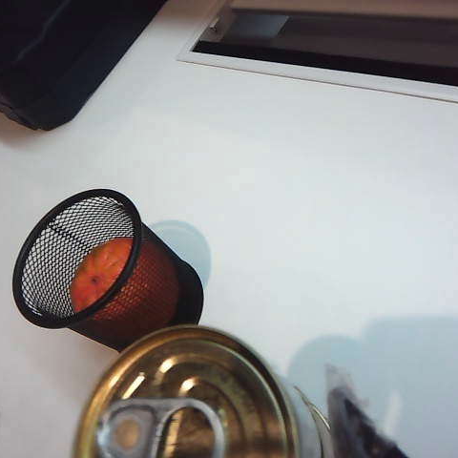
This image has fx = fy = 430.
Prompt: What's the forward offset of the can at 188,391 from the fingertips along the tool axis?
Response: approximately 0.2 inches

